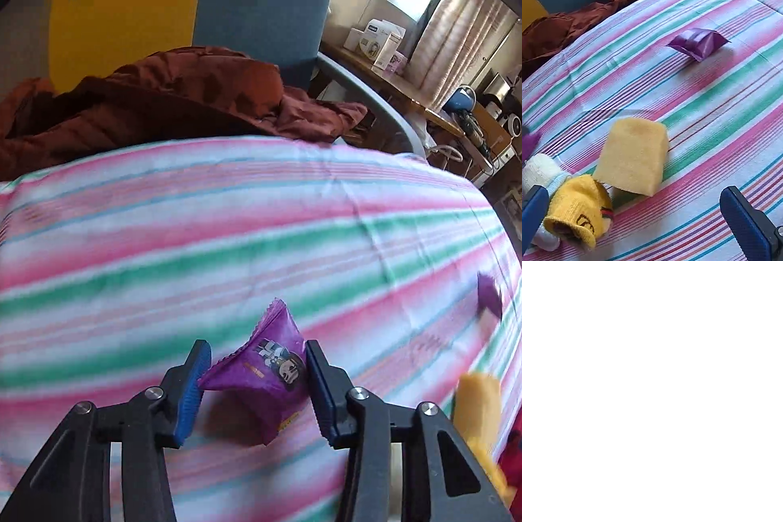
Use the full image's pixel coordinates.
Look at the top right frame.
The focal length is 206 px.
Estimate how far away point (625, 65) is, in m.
0.283
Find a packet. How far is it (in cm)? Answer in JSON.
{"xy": [526, 143], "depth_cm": 28.6}
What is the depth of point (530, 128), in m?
0.314
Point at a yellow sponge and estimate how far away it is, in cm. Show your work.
Position in the image: (635, 155)
Edges: (624, 190), (643, 118)
Size in pixels = √((643 − 624)² + (190 − 118)²) = 74 px
True size ≈ 6.5 cm
Distance from the camera = focal length × true size / size in pixels = 206 × 6.5 / 74 = 18.1 cm
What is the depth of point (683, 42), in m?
0.219
